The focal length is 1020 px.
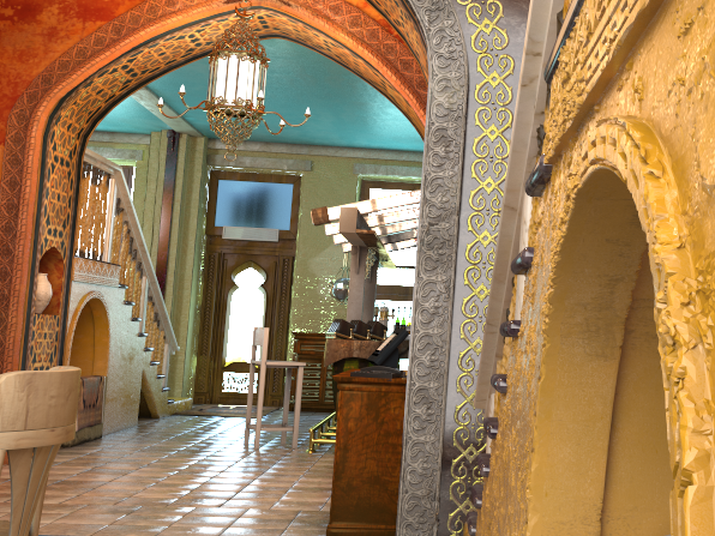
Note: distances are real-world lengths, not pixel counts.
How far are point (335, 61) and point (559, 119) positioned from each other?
9278 mm

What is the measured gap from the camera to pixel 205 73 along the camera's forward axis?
13.3 metres

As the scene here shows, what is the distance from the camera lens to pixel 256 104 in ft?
29.3

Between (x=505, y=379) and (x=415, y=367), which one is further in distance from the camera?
(x=415, y=367)

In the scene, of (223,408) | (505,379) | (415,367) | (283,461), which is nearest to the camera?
(505,379)

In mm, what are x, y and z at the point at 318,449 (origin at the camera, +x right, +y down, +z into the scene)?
(-367, 2024, 11704)

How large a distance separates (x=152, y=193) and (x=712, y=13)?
17.1 metres

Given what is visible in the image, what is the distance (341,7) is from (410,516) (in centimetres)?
538

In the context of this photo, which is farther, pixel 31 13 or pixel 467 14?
pixel 31 13

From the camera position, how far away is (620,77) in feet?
4.84

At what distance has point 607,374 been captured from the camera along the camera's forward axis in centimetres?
206

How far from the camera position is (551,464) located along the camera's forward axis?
213 centimetres

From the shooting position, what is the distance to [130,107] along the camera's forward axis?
15809 millimetres

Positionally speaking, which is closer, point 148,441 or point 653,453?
point 653,453

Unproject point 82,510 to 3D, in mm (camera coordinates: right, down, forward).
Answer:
(-1835, 1685, 7598)

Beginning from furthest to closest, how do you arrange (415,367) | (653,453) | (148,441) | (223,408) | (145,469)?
(223,408)
(148,441)
(145,469)
(415,367)
(653,453)

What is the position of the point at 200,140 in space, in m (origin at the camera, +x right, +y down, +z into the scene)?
(-2.53, -2.09, 17.62)

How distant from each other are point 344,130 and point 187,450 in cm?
654

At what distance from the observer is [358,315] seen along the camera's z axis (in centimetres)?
1227

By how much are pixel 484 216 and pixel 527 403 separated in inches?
156

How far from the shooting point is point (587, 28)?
172 cm

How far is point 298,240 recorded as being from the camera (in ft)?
58.2

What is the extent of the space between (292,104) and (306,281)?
3873mm
